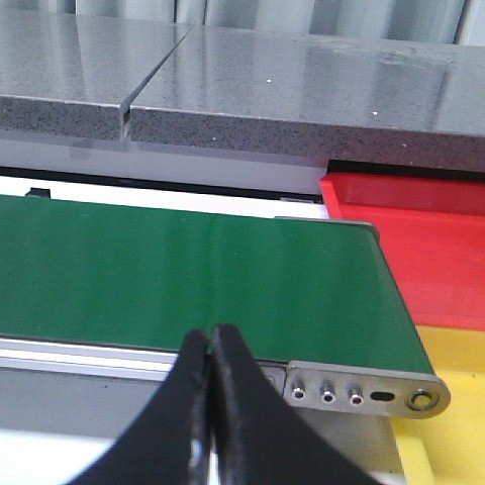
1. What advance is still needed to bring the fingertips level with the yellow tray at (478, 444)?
Projected onto the approach axis, the distance from the fingertips to the yellow tray at (478, 444) comes to 13.6 cm.
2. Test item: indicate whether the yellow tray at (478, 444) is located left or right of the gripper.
Horizontally, the yellow tray at (478, 444) is offset from the gripper to the right.
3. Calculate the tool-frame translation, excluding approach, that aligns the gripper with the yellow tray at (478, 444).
To line the gripper up with the yellow tray at (478, 444) in its own frame, it should move 15.6 cm right and 15.0 cm down.
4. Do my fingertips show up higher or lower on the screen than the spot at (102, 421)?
The fingertips are higher in the picture.
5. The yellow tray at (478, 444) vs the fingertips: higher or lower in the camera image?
In the camera image, the yellow tray at (478, 444) appears lower than the fingertips.
